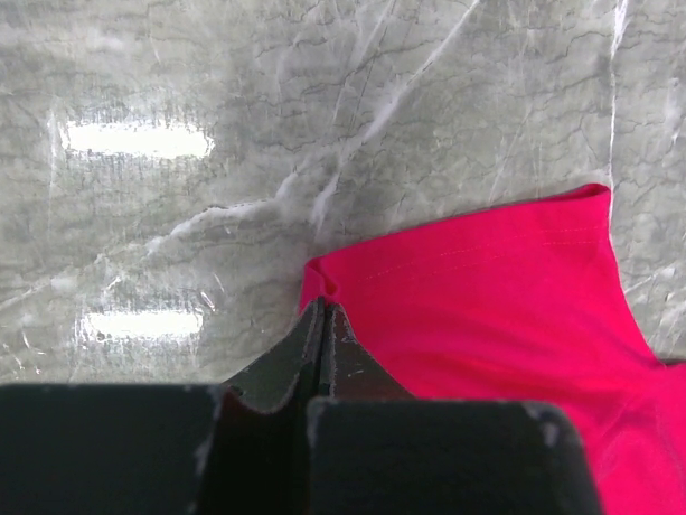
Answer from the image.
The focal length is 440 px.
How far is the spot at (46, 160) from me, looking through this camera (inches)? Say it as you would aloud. six inches
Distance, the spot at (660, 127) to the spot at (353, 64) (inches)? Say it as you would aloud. six inches
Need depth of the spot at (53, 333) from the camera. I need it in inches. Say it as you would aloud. seven inches
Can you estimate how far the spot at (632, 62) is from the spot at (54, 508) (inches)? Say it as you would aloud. nine inches
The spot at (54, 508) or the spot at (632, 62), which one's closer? the spot at (54, 508)
